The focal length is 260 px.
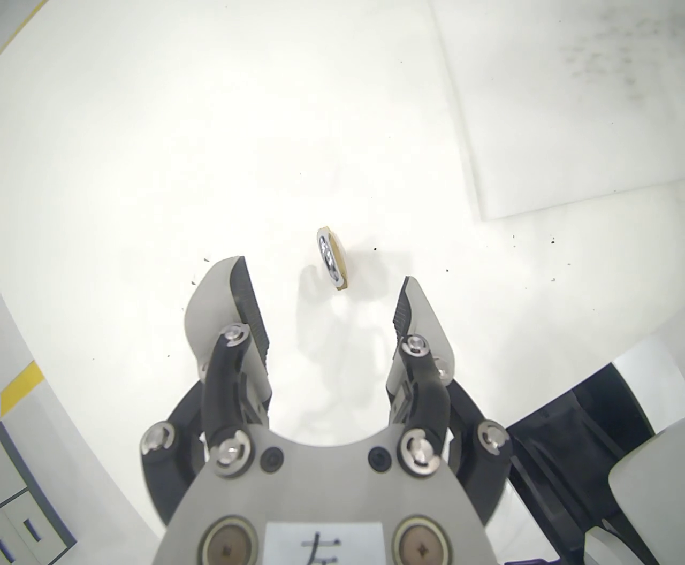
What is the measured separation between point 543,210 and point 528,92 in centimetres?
9.2

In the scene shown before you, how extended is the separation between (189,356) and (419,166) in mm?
247

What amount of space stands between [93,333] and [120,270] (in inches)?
2.59

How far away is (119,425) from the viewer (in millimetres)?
228

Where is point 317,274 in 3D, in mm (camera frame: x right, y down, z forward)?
(-13, -7, 207)

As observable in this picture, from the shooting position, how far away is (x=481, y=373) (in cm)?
20.4

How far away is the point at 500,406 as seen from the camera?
0.205 m

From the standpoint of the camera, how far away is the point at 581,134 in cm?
18.1

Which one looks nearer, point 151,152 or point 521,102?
point 521,102

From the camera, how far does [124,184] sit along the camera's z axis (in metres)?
0.215

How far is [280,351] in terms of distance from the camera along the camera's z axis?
0.214m

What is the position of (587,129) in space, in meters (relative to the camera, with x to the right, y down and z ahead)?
(0.198, -0.119, 0.180)

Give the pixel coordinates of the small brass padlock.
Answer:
[333,258]

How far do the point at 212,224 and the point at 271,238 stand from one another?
0.052 metres

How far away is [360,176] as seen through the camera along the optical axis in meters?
0.199

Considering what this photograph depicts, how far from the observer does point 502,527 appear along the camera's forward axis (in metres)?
0.514

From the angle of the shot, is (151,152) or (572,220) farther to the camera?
(151,152)
